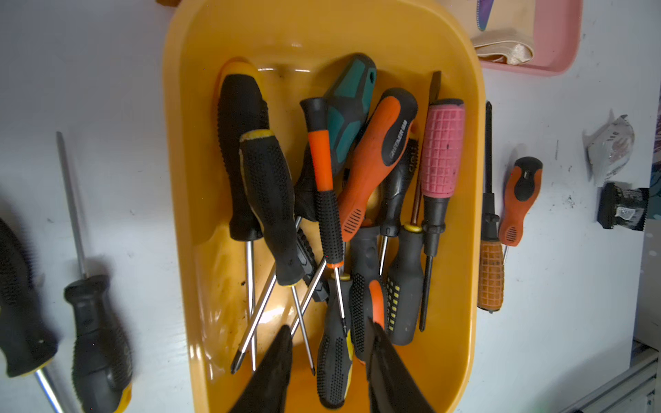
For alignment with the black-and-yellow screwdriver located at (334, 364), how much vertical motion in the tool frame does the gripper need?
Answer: down by 7.2 cm
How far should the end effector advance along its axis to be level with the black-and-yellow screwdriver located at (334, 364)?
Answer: 2.9 cm
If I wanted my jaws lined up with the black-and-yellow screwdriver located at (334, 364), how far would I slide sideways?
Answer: right by 0.4 cm
